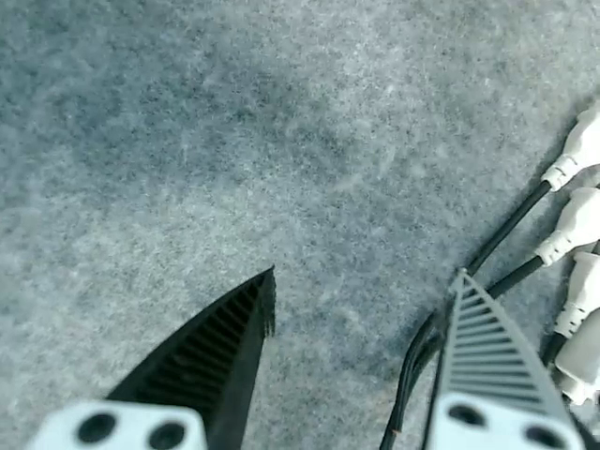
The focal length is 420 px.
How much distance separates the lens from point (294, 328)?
188mm

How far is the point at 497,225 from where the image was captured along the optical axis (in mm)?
201

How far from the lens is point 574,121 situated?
0.216m

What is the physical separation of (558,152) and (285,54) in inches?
5.75

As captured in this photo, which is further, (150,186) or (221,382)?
(150,186)

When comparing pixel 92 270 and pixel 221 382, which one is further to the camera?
pixel 92 270

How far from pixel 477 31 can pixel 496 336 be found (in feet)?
0.628

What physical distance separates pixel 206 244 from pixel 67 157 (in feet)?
0.263

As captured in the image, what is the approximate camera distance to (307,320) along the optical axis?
0.189 m

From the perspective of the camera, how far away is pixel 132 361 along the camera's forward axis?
7.30 inches

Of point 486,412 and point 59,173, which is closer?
point 486,412

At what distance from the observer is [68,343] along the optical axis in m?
0.187

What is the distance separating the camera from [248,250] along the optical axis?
197 mm

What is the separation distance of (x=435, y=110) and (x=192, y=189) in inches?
5.04

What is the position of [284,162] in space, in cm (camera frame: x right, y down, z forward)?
(-0.8, -3.2, 20.8)

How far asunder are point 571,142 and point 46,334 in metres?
0.261

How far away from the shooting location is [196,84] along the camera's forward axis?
216mm

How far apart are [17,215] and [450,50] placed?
0.230 meters

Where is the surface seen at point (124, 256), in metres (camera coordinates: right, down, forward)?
(-0.081, 0.013, 0.196)

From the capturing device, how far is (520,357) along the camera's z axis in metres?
0.087

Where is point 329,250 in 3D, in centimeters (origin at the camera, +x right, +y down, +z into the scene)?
(1.4, 1.1, 19.7)
